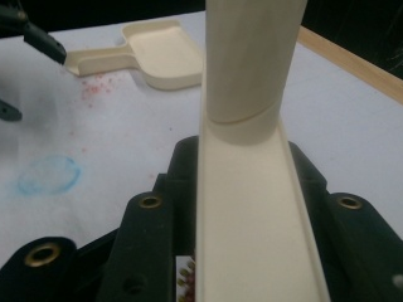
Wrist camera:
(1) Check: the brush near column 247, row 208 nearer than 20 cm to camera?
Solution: Yes
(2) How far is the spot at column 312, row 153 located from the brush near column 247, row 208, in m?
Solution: 0.214 m
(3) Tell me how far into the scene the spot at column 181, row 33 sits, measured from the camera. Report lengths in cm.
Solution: 43.8 cm
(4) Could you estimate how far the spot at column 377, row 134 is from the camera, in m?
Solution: 0.288 m
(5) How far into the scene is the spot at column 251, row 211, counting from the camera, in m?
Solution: 0.073 m
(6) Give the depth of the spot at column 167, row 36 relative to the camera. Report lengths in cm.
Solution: 43.3 cm
